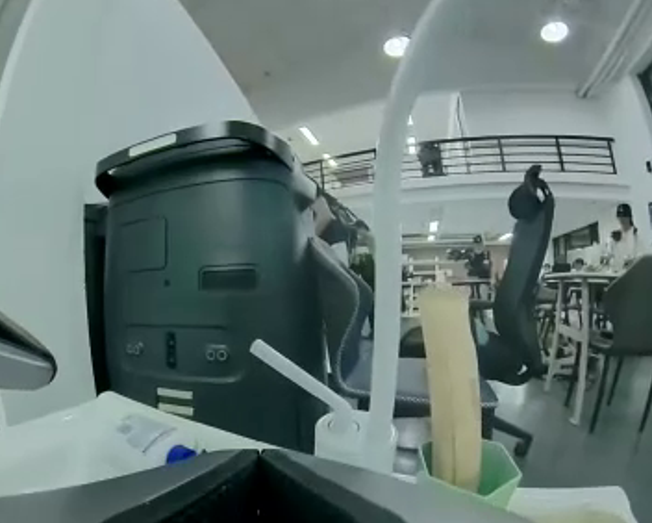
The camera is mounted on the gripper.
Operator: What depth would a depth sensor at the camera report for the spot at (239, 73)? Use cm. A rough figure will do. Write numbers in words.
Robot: Five hundred twenty-eight centimetres.
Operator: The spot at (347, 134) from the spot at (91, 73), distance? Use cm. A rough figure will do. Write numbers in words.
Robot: Six hundred twenty-one centimetres.
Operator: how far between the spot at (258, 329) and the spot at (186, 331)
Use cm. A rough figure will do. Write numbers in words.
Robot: Seventeen centimetres.
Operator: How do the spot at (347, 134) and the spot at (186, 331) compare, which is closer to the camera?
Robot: The spot at (186, 331).
